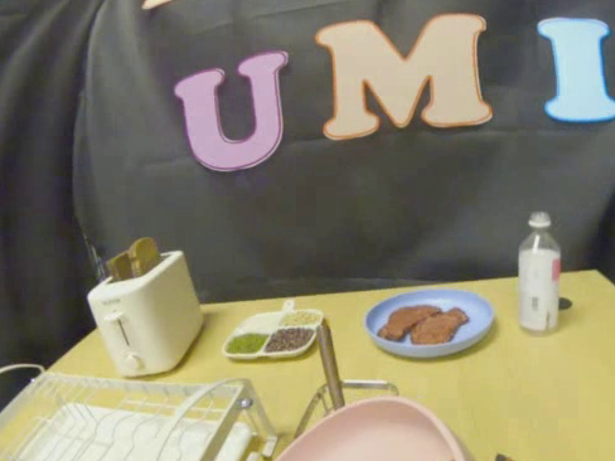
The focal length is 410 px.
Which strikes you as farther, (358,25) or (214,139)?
(214,139)

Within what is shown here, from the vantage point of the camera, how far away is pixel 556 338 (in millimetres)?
472

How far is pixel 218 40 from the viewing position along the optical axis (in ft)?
3.042

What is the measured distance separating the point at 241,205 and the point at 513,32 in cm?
74.7

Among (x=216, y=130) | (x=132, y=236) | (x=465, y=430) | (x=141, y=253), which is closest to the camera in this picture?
(x=465, y=430)

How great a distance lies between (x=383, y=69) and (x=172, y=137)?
541 mm

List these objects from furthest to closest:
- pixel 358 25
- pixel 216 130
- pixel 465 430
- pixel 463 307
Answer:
pixel 216 130 > pixel 358 25 > pixel 463 307 > pixel 465 430

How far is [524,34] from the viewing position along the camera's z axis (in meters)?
0.724

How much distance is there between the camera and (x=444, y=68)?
0.793 meters

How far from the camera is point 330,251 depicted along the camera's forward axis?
94.3 cm

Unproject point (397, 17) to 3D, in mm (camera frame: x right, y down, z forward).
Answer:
(134, -553, 803)

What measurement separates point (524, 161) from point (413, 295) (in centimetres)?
40.8

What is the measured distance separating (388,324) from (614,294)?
38.9cm

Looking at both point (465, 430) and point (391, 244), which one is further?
point (391, 244)

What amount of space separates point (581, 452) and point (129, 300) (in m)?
0.651

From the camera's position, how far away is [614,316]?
18.58 inches

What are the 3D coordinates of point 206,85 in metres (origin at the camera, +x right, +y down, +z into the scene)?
(-0.289, -0.410, 0.954)

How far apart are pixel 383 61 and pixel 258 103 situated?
294 millimetres

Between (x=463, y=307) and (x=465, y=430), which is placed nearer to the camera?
(x=465, y=430)

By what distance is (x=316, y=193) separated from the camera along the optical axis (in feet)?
3.030

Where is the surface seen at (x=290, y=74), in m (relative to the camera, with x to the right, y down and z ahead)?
(-0.073, -0.402, 0.892)

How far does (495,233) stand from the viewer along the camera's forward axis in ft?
2.655

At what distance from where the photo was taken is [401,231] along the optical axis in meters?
0.884
